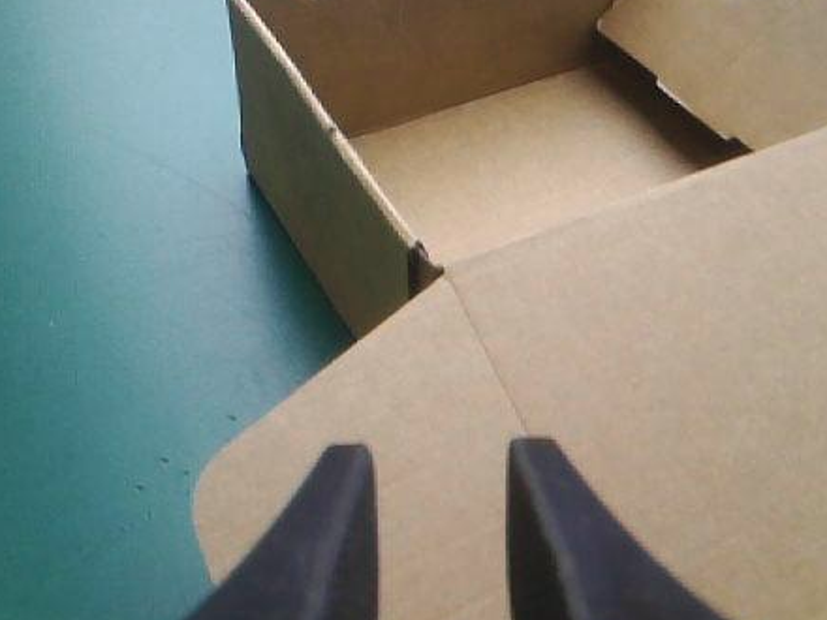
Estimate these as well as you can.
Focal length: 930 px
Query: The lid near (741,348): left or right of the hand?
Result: right
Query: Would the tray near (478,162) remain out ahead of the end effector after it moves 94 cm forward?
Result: no
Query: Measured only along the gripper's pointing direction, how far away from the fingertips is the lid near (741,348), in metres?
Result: 0.138 m
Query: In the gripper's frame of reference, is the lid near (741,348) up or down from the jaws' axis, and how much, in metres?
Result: down: 0.045 m
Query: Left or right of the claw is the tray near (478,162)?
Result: right
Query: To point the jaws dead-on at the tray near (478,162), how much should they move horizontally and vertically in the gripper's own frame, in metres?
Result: right: 0.026 m, down: 0.052 m
